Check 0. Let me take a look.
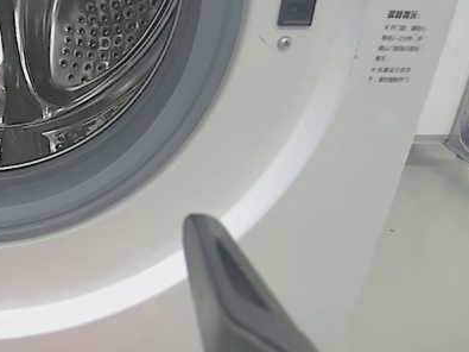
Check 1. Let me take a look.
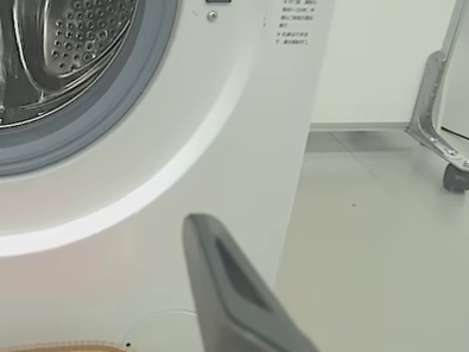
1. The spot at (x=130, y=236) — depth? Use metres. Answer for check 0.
0.397 m
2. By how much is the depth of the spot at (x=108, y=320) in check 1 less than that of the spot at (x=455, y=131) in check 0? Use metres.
0.613 m
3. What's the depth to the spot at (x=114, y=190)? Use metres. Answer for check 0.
0.380 m
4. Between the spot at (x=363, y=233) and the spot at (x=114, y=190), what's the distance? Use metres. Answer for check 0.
0.184 m
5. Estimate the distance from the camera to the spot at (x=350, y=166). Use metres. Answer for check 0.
0.418 m
